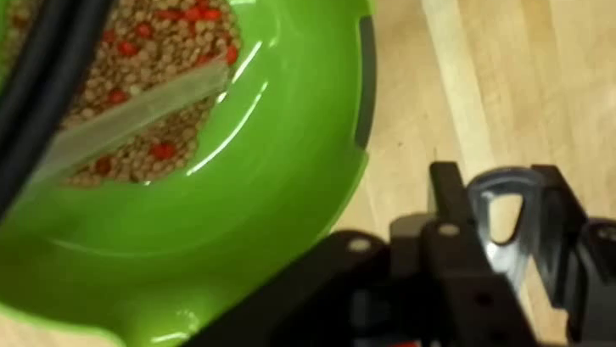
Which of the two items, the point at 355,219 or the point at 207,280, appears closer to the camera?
the point at 207,280

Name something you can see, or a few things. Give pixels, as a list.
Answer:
- see-through stick (134,116)

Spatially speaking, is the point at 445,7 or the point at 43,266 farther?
the point at 445,7

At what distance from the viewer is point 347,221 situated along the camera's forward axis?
39.0 centimetres

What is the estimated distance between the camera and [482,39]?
0.402m

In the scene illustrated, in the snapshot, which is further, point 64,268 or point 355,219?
point 355,219

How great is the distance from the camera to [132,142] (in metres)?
0.311

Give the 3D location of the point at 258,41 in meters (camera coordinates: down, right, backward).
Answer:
(-0.067, -0.025, -0.319)

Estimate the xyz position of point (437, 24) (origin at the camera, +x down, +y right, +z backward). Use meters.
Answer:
(-0.095, 0.082, -0.384)

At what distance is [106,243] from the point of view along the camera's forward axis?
30.3cm

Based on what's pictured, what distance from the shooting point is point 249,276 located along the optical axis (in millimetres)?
281

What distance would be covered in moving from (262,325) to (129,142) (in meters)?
0.227

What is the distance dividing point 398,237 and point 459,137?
0.295 metres

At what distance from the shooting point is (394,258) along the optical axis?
125mm

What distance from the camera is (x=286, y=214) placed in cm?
30.0

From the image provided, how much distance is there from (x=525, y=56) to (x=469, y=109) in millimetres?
60

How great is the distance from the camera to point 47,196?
0.981 feet

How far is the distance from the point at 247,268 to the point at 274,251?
0.014 meters
